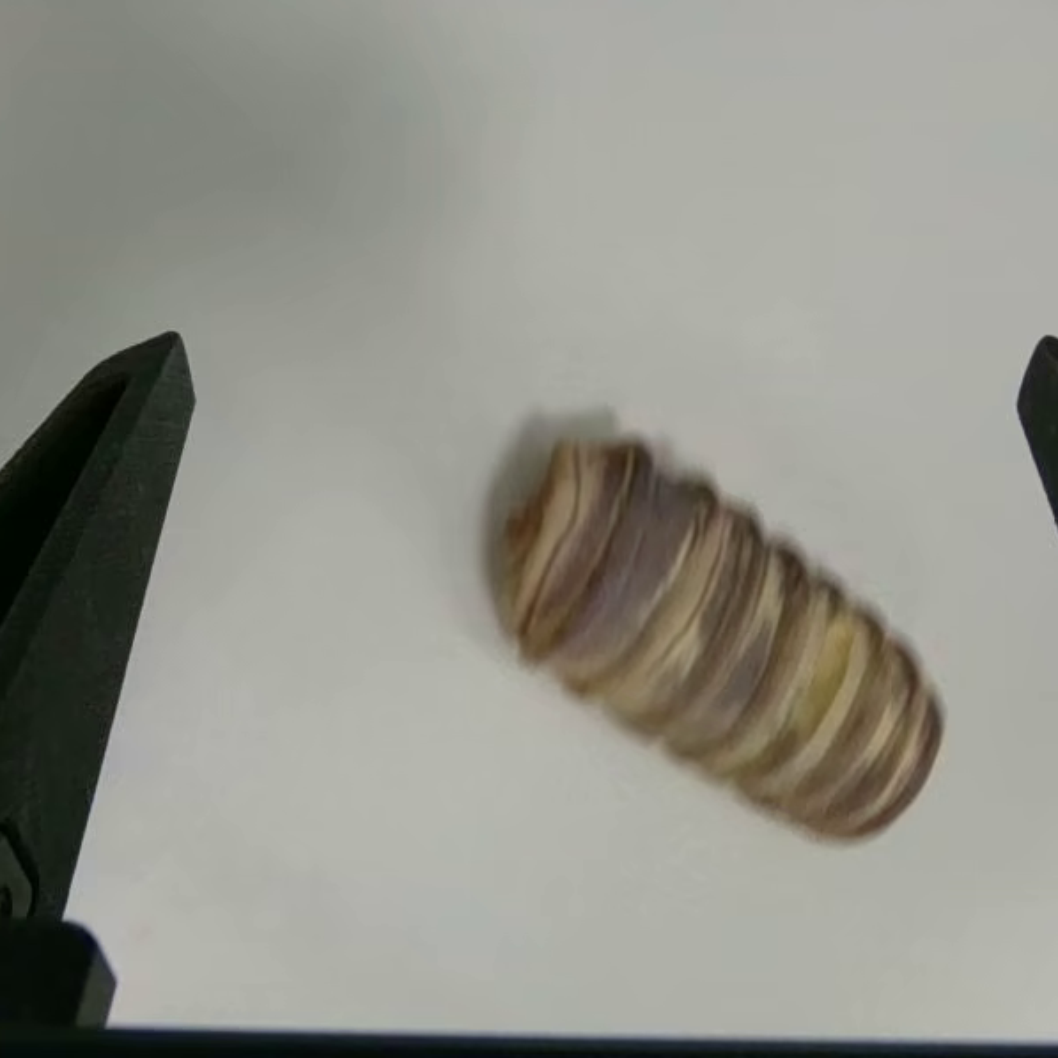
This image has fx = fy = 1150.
> How wide must the gripper open to fit around the striped shell? Roughly is fine. Don't use digits.
Sixty-nine millimetres.
> Give me the depth of the striped shell. Roughly is fine. Don't use digits.
Three hundred twelve millimetres.
